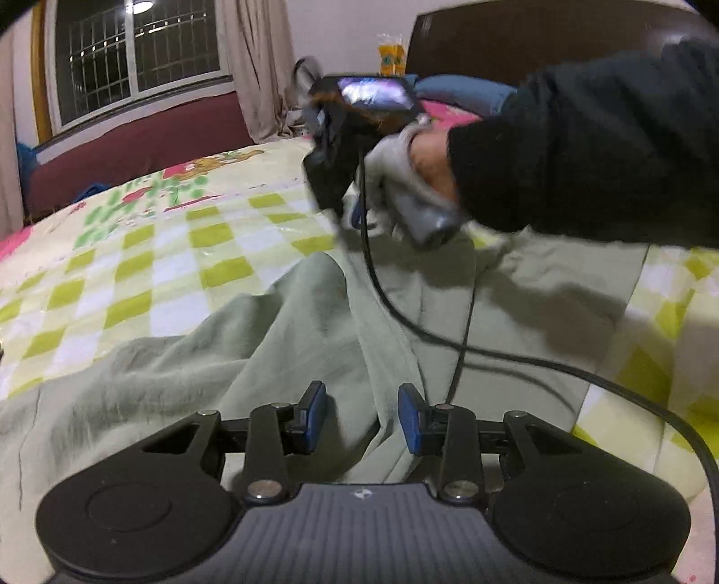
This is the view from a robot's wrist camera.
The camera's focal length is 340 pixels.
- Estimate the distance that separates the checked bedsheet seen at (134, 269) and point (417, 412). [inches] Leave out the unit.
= 15.4
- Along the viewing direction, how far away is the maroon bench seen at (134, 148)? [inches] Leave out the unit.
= 58.9
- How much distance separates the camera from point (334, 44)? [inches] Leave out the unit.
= 71.0
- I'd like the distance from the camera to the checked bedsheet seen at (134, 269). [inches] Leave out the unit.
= 13.6
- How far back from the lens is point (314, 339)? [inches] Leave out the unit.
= 7.4
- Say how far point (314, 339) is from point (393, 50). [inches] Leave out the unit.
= 70.5
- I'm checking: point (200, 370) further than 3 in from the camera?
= yes
